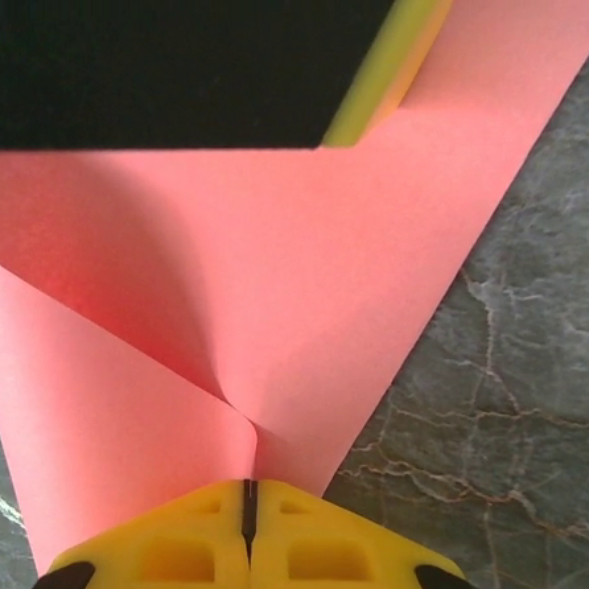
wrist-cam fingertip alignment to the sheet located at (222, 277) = left by 1 cm, up by 4 cm
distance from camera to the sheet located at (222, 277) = 9 cm
